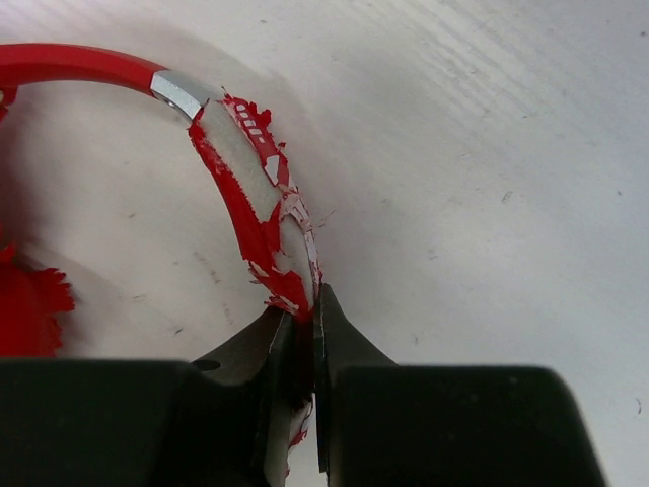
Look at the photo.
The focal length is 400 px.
- Checking: how far is the spot at (166, 218) from the headband near (247, 202) (centimetres)?
= 6.0
- So how far away from us is the headband near (247, 202) in this picture (centimetres)?
= 10.7
- Please report the distance between the lens and the spot at (488, 356). Use centimetres.
= 16.3
